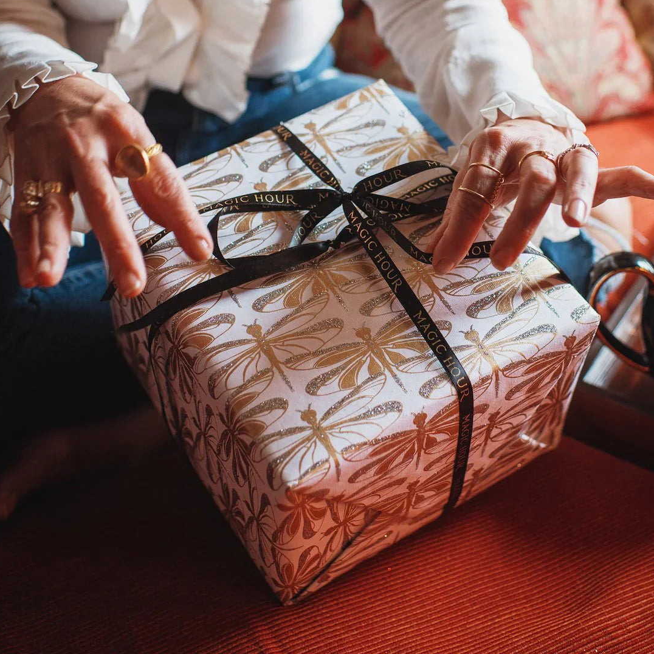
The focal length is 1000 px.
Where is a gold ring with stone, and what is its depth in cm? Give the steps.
Position in the image: (135, 160)
Opposite edges: (114, 173), (161, 144)
Size in pixels = sqrt((161 - 114)^2 + (173 - 144)^2) = 55 px
Physical size ≈ 3.1 cm
Depth = focal length * physical size / size in pixels = 1000 * 3.1 / 55 = 56.4 cm
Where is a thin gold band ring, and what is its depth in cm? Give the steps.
Position in the image: (569, 150)
Opposite edges: (557, 168), (589, 143)
Size in pixels = sqrt((589 - 557)^2 + (168 - 143)^2) = 41 px
Physical size ≈ 2.5 cm
Depth = focal length * physical size / size in pixels = 1000 * 2.5 / 41 = 61.0 cm
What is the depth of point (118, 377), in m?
0.76
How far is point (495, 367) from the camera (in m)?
0.57
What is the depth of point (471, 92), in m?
0.70
